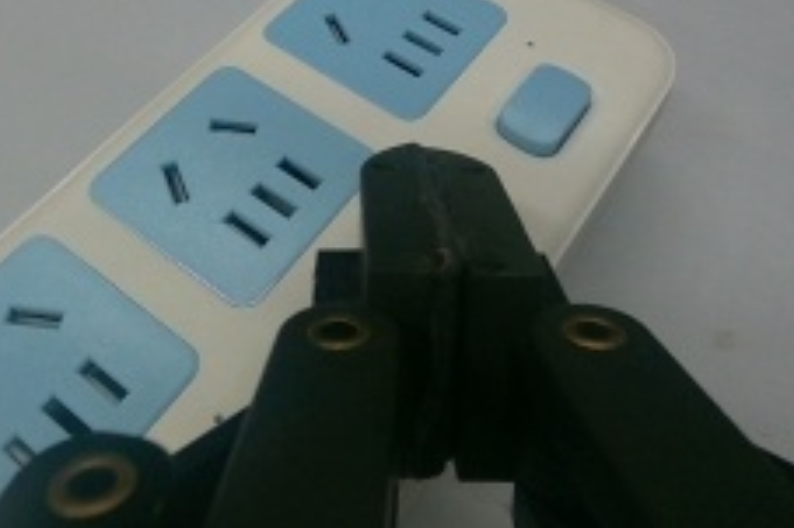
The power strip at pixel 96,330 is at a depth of 10.6 cm.
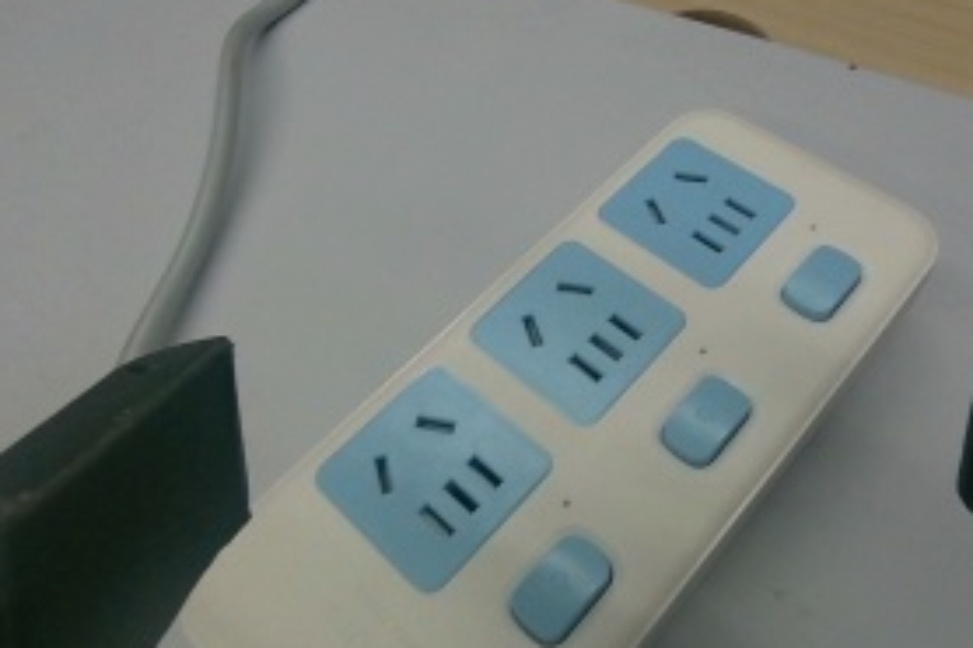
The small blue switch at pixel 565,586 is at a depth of 13.2 cm.
